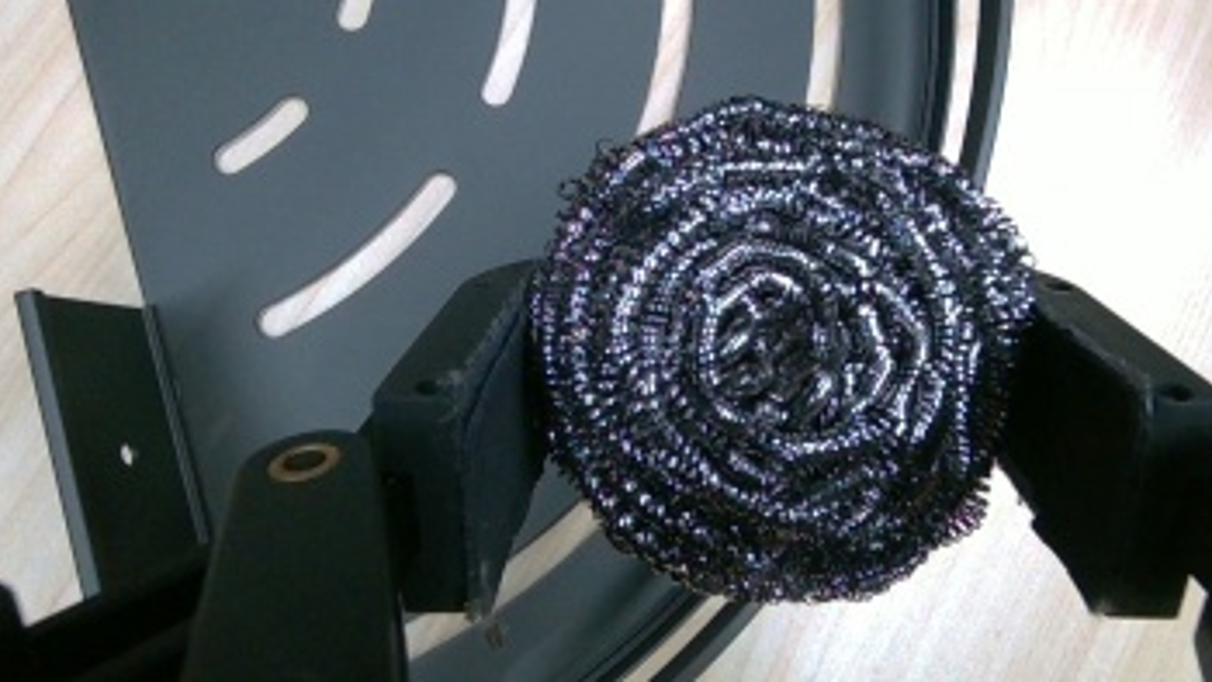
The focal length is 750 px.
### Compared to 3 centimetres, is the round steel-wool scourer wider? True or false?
True.

